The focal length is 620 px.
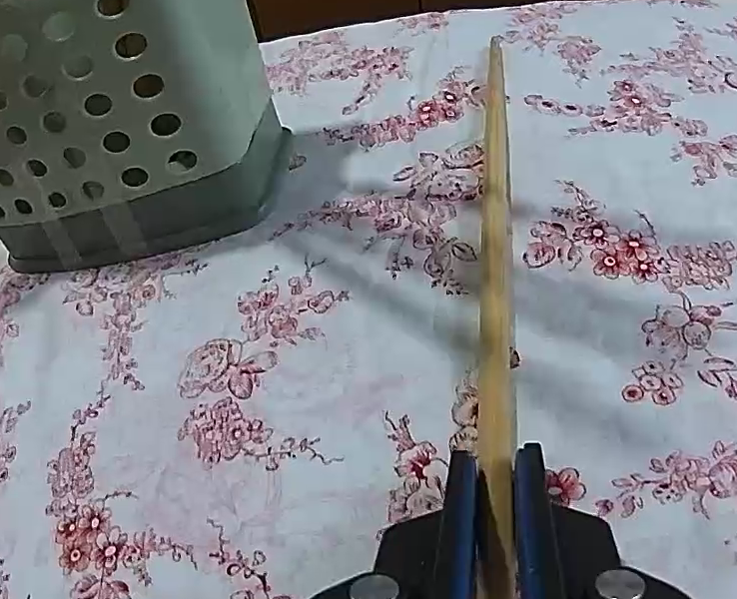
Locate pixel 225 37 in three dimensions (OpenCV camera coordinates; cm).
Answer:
(-4.9, -8.2, 18.2)

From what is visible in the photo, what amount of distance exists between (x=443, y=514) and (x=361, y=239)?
108mm

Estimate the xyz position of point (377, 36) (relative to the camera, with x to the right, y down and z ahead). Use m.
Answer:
(0.000, -0.133, 0.293)

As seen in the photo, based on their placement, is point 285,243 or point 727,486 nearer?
point 727,486

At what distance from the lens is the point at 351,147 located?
0.228 m

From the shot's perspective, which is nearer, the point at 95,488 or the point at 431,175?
the point at 95,488

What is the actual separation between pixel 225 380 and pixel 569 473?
9.3cm

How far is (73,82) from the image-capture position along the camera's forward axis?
164 mm

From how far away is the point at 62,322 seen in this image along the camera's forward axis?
7.86 inches

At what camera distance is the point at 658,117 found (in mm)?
204

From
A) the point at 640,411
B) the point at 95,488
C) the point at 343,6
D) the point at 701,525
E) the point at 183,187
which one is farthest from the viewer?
the point at 343,6

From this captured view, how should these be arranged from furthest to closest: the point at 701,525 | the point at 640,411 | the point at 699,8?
the point at 699,8 → the point at 640,411 → the point at 701,525

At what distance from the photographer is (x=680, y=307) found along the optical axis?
0.145 m

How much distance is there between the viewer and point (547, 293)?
0.159m

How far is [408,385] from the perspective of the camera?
5.90 inches

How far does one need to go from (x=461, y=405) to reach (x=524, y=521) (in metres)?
0.050

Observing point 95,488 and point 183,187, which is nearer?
point 95,488

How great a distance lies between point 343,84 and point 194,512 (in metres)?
0.193

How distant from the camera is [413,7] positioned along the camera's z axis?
1.273m

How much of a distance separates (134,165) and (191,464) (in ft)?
0.321

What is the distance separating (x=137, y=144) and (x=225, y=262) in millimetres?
49

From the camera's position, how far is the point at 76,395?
0.175 meters

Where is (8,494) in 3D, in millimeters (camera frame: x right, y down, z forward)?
(-112, 56, 157)
